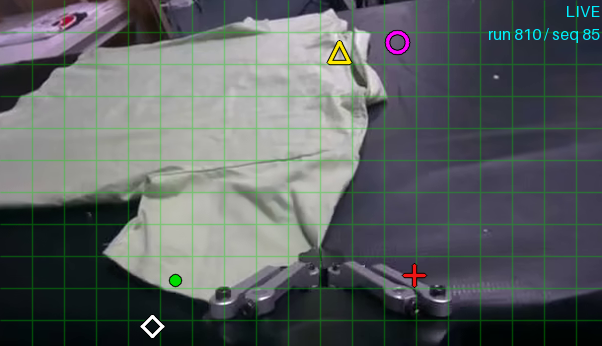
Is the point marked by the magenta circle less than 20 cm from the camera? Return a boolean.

false

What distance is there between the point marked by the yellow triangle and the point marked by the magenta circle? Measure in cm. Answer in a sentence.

Measured in 3D, the distance from the point marked by the yellow triangle to the point marked by the magenta circle is 8.2 cm.

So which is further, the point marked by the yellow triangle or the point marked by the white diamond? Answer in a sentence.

In this photo, of the point marked by the yellow triangle and the point marked by the white diamond, the more distant one is the point marked by the yellow triangle.

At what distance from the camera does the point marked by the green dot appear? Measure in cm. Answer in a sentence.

Judging by eye, the point marked by the green dot is 24.4 cm from the camera.

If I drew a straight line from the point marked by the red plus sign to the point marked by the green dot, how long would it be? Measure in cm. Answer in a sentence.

The real-world distance between the point marked by the red plus sign and the point marked by the green dot is approximately 17.3 cm.

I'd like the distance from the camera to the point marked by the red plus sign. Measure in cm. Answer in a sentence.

The estimated depth of the point marked by the red plus sign from the camera is 20.8 cm.

